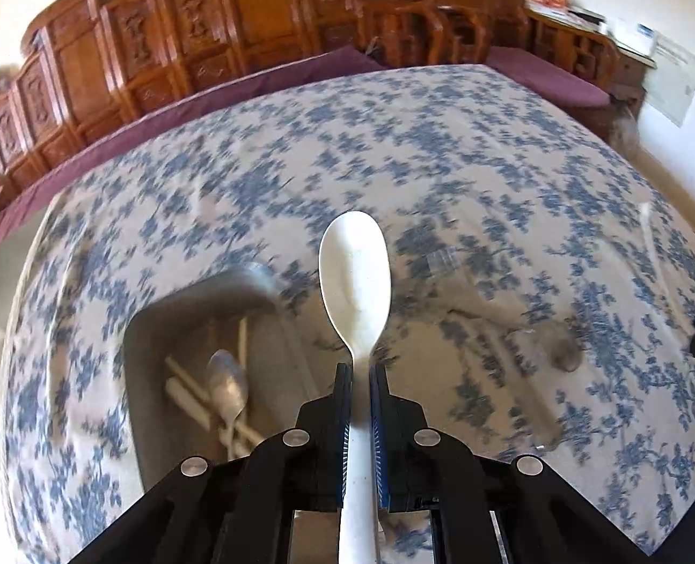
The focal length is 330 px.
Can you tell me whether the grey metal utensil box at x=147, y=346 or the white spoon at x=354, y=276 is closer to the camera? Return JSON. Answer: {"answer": "white spoon"}
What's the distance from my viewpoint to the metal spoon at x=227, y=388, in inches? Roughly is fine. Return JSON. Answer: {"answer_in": 8}
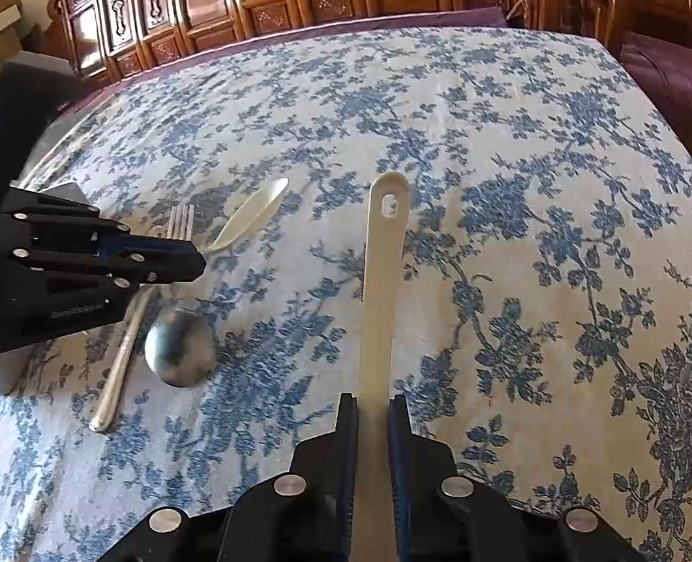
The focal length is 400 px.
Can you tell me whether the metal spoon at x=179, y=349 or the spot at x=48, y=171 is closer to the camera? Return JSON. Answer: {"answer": "metal spoon at x=179, y=349"}
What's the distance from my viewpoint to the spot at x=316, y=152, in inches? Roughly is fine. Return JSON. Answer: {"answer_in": 13}
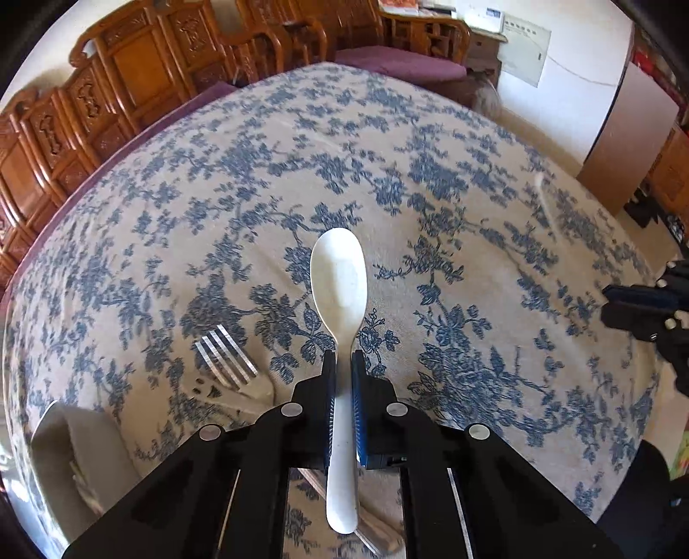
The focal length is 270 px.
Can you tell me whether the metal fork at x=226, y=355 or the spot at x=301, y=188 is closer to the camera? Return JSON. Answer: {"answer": "metal fork at x=226, y=355"}
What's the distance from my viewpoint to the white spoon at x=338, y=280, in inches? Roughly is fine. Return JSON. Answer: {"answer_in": 6}
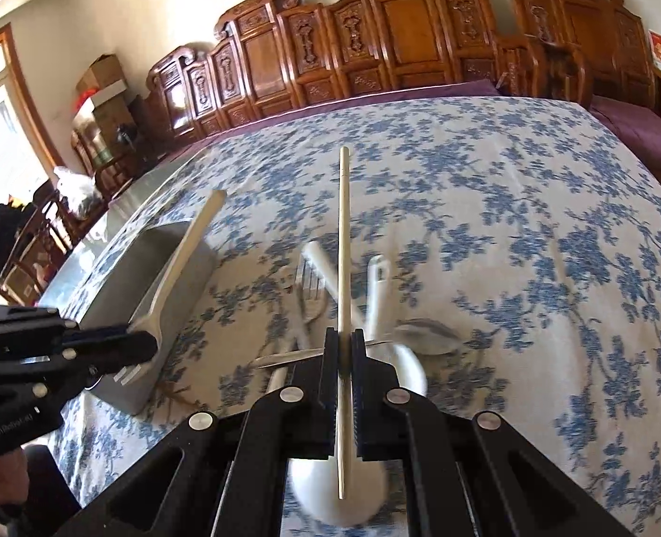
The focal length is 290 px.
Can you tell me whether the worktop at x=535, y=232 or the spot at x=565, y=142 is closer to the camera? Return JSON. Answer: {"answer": "worktop at x=535, y=232"}
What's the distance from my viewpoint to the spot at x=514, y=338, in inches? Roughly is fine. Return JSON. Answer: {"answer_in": 6}
